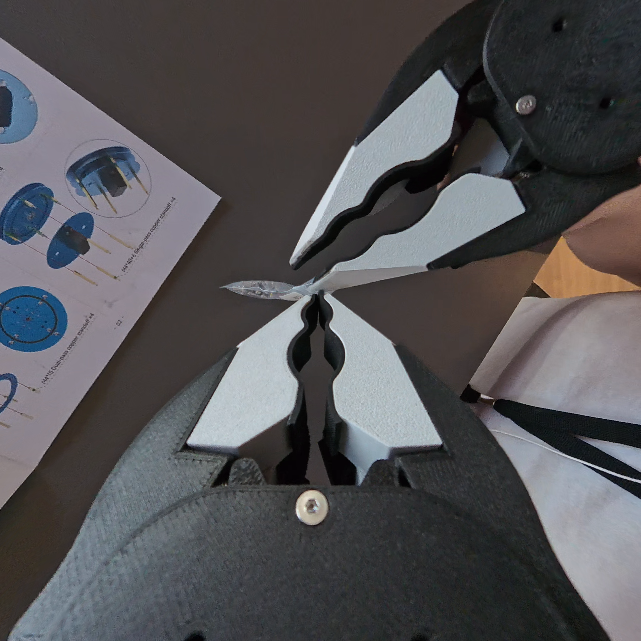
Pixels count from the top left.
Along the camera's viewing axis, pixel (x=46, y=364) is 166 mm out.
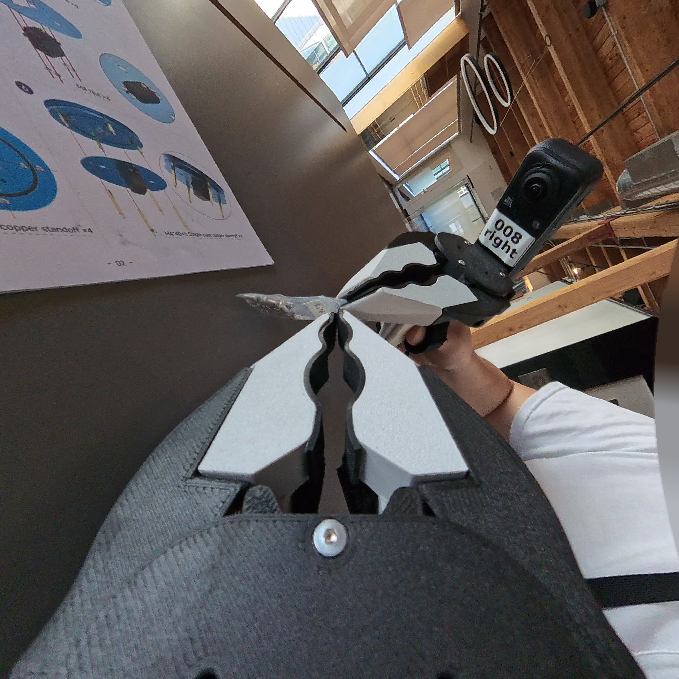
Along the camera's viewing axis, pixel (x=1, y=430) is 76 mm out.
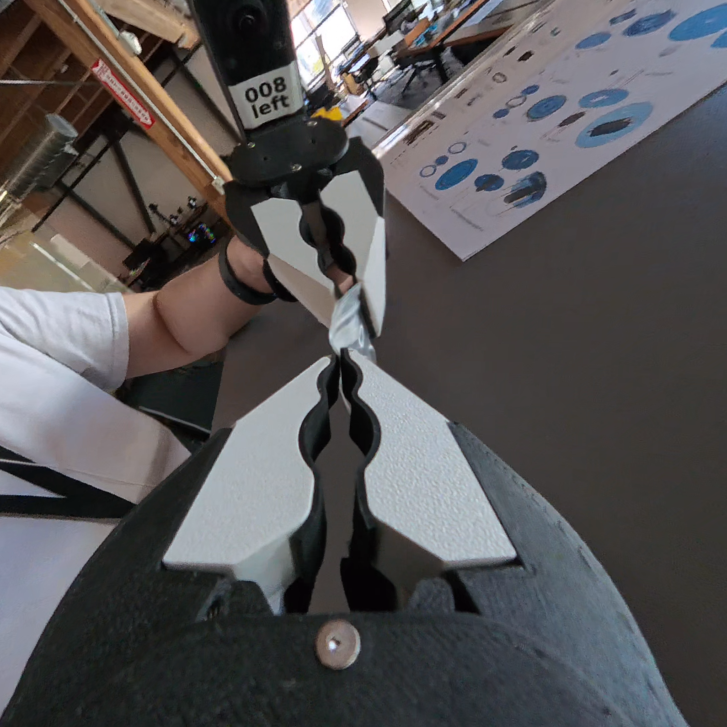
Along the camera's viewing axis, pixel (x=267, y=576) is 65 mm out.
